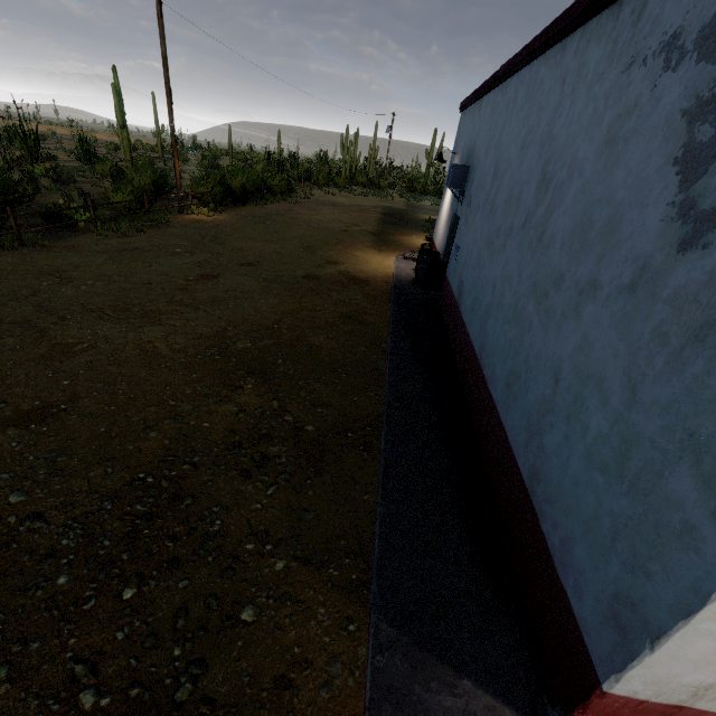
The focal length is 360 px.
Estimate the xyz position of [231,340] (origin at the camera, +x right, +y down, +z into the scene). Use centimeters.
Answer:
(-235, -32, 663)

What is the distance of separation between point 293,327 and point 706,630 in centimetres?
680

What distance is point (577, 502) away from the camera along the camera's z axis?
2.64 meters

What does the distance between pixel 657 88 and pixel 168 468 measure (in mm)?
5491

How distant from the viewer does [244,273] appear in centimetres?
984

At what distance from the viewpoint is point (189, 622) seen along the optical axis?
282 centimetres

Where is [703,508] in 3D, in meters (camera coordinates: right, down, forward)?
(1.65, 0.72, 1.71)

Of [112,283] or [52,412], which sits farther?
[112,283]

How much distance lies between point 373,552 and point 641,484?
238 cm

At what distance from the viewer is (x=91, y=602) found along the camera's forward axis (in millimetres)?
2824

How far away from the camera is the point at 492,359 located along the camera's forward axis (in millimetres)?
4926

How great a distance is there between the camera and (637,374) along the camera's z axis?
227cm

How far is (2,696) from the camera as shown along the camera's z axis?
7.58 ft

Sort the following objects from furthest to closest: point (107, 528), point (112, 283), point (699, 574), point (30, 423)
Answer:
point (112, 283)
point (30, 423)
point (107, 528)
point (699, 574)

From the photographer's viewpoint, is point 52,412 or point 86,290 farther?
point 86,290

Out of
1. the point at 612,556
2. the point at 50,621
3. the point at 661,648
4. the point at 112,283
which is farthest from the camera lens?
the point at 112,283

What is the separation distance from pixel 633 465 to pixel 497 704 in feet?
6.67

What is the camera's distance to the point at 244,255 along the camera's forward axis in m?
11.4

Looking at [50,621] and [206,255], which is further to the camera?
[206,255]

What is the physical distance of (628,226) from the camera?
2.59 m

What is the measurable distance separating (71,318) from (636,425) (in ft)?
27.6

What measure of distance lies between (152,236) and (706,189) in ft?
46.9

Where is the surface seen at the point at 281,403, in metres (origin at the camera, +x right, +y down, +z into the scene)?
(-1.13, 0.67, 5.27)
